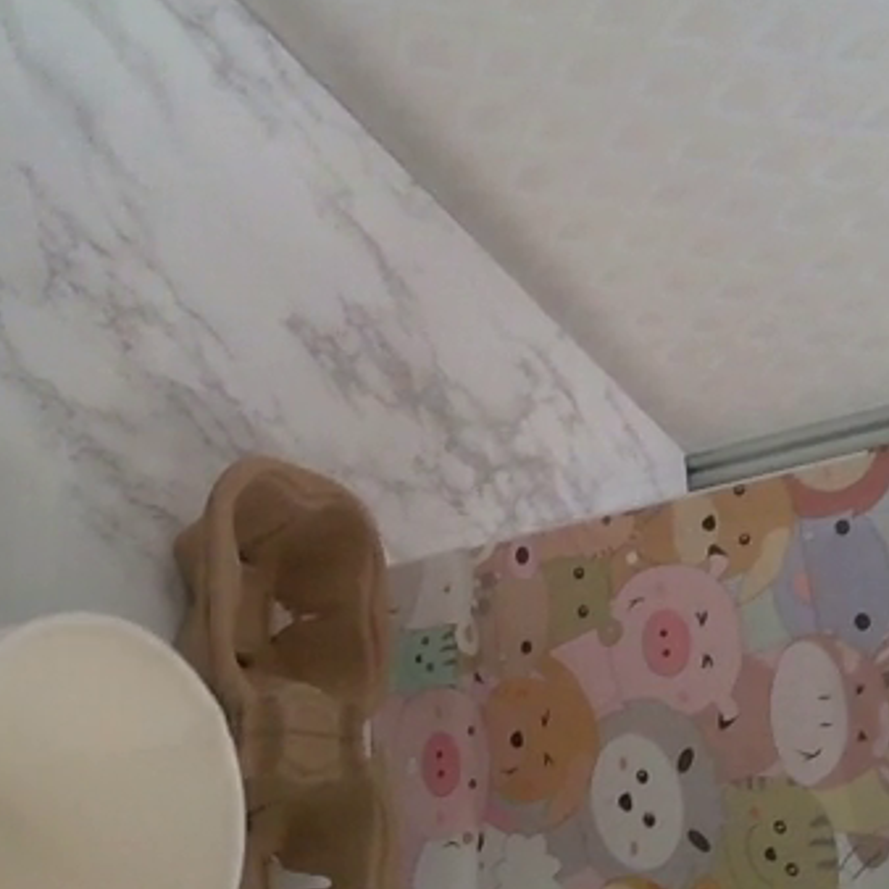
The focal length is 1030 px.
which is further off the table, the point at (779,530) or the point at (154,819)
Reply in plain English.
The point at (779,530) is higher.
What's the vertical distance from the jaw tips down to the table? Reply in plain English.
The tips are 24.9 cm up.
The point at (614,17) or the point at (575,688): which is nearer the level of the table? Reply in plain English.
The point at (575,688) is lower.
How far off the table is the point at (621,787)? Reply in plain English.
It's 13.0 cm up.
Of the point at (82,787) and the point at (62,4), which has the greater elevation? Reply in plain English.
The point at (82,787) is higher.
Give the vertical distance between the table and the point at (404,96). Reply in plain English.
It's 2.0 cm up.
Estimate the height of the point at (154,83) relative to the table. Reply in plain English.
It's 0.0 cm up.
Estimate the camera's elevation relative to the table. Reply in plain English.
It's 30.7 cm up.
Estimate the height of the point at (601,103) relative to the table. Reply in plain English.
It's 11.8 cm up.
